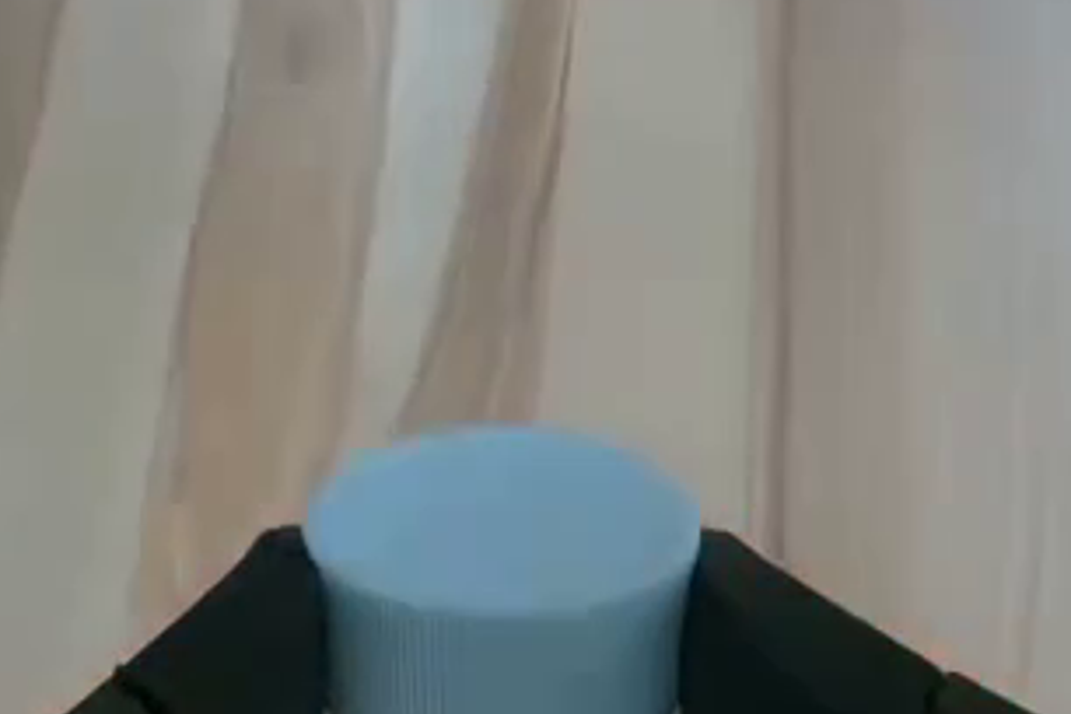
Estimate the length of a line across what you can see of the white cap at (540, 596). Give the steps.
True span: about 2.9 cm
Edges: (327, 596), (684, 596)
Span in pixels = 684 - 327 = 357 px
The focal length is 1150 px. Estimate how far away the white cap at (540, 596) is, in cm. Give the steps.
Depth = focal length * true span / span in pixels = 1150 * 2.9 / 357 = 9.3 cm
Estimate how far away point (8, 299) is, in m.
0.274
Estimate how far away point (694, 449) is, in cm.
26.3
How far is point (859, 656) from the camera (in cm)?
7.8
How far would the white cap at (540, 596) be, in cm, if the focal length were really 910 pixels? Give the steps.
Depth = focal length * true span / span in pixels = 910 * 2.9 / 357 = 7.4 cm
